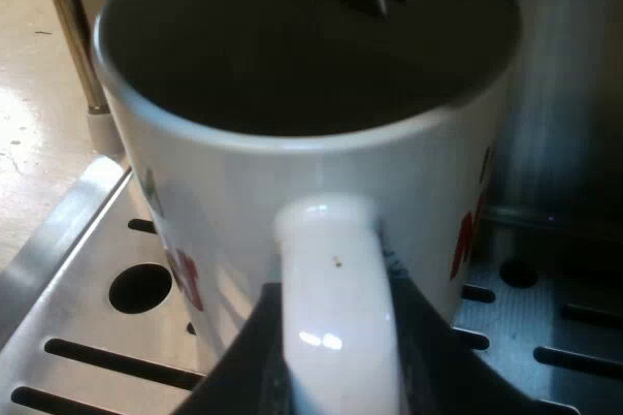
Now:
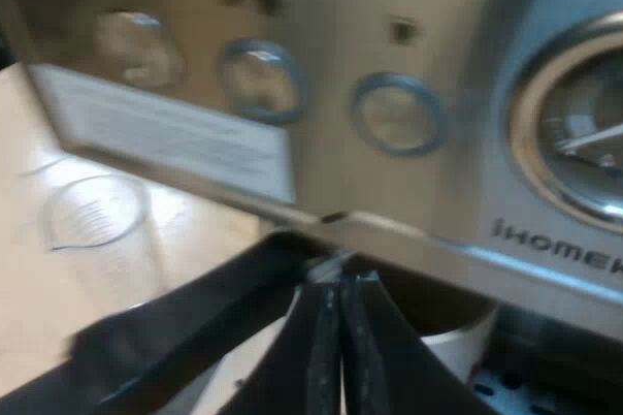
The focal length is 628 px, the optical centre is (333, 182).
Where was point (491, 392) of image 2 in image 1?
[493, 297]
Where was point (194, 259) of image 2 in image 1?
[36, 193]
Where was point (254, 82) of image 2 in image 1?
out of view
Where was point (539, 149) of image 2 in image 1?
out of view
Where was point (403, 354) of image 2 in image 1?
on the gripper
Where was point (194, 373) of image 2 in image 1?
out of view
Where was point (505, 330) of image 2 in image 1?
[505, 195]
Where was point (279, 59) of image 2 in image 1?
out of view
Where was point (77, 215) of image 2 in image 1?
out of view
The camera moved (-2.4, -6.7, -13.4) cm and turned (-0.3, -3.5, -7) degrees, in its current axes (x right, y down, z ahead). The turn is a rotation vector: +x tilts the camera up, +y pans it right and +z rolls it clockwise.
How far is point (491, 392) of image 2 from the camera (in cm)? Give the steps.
Same point in image 1: (493, 297)
Lens distortion: small
Without the rotation = (493, 297) rotated by (0.3, 3.5, 7) degrees = (519, 317)
Parallax in y = 317 - 392 = -75 px
Pixels from centre = 317 - 182 = 135 px
Depth = (focal length * move down - pixels from centre * move ahead) / parallax = (628 * (-6.7) - 135 * (-13.4)) / (-75) = (-4207.6 - (-1809)) / (-75) = -2398.6 / (-75) = 32.0 cm
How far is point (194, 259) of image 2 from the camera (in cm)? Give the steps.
Same point in image 1: (36, 193)
Lens distortion: small
Without the rotation = (36, 193) rotated by (0.3, 3.5, 7) degrees = (83, 156)
Parallax in x = 83 - 194 = -111 px
Pixels from centre = 83 - 333 = -250 px
Depth = (focal length * move right - pixels from centre * move ahead) / parallax = (628 * (-2.4) - (-250) * (-13.4)) / (-111) = (-1507.2 - 3350) / (-111) = -4857.2 / (-111) = 43.8 cm
